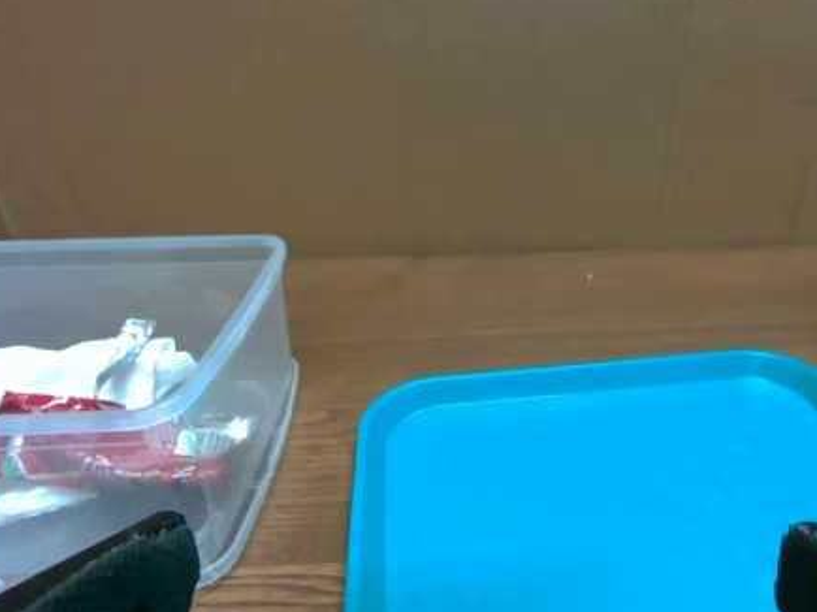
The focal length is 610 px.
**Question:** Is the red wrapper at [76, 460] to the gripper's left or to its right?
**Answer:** Left.

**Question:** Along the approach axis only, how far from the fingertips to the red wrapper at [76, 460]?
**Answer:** 12.2 cm.

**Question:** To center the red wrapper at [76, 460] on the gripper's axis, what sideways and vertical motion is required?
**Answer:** Left: 16.4 cm, down: 8.0 cm.

